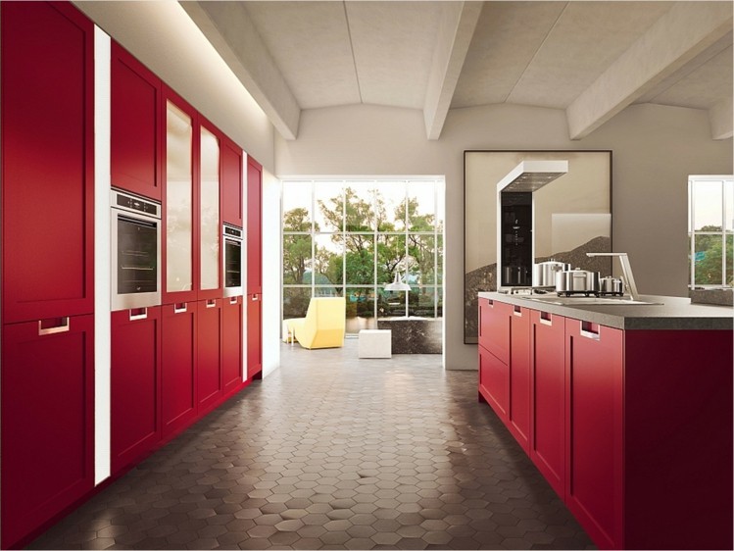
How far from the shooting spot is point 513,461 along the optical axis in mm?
3356

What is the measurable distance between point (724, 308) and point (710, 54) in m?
4.26

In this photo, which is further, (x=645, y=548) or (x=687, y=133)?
(x=687, y=133)

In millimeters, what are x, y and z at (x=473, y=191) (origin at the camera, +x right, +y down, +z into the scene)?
(1362, -1068, 6939)

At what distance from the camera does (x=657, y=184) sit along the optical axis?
270 inches

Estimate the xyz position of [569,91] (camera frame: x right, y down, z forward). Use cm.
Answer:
(236, -214, 633)

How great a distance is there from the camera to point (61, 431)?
7.90ft

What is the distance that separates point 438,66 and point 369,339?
405 centimetres

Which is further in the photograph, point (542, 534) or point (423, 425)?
point (423, 425)

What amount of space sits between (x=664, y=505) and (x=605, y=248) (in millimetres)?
5484

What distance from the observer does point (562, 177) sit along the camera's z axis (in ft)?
22.6

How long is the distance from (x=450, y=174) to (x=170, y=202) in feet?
13.8

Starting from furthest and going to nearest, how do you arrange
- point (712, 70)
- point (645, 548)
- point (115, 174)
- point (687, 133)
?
1. point (687, 133)
2. point (712, 70)
3. point (115, 174)
4. point (645, 548)

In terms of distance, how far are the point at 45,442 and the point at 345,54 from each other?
4.48 m

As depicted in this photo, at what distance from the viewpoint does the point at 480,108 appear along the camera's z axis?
6966 millimetres

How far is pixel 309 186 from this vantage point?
11.1m

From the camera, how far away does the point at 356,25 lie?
15.8 ft

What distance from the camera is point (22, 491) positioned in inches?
84.4

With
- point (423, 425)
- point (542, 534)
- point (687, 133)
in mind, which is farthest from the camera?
point (687, 133)

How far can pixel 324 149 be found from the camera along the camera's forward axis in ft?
23.2

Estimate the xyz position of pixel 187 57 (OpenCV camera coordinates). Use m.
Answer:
(-1.32, -1.61, 4.02)

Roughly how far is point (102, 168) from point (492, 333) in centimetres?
298

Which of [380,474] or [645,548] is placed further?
[380,474]
